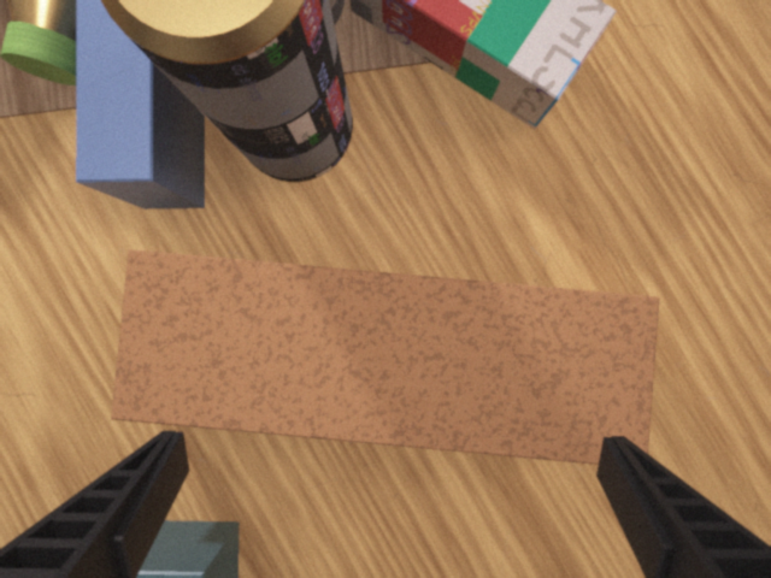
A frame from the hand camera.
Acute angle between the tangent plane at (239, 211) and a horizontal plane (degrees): 0
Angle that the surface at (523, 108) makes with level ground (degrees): 90
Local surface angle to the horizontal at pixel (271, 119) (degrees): 90
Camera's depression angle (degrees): 88
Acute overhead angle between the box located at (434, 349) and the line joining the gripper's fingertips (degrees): 5
